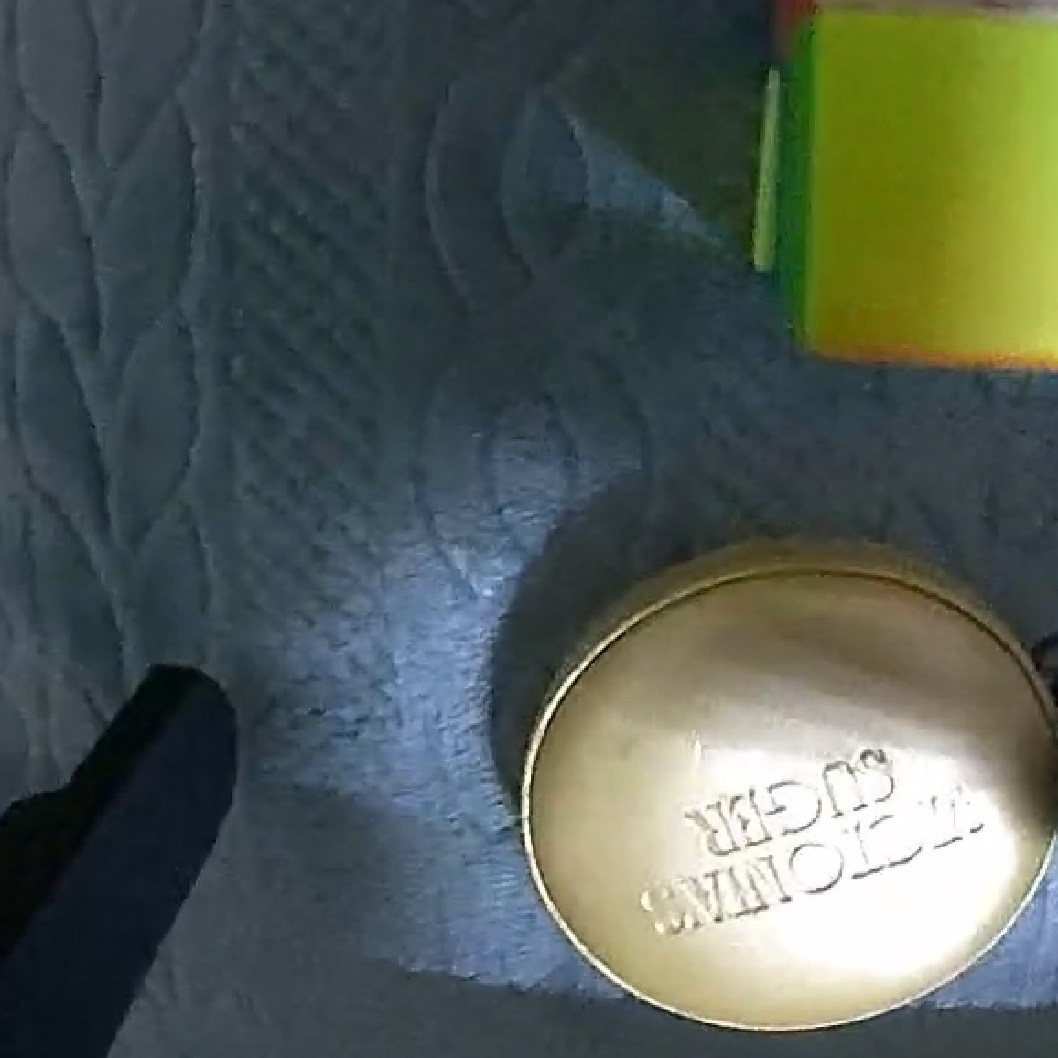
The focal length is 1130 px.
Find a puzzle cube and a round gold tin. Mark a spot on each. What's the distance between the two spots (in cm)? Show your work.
Puzzle cube: at (956, 160), depth ≈ 5.1 cm
Round gold tin: at (793, 780), depth ≈ 9.6 cm
Difference in the image plane ≈ 4.7 cm
Depth difference = 9.6 - 5.1 = 4.5 cm
Straight-line distance = √(difference in the image plane² + depth difference²) = √(4.7² + 4.5²) = 6.5 cm
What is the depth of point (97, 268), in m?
0.107
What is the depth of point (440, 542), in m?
0.107
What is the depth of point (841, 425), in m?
0.103
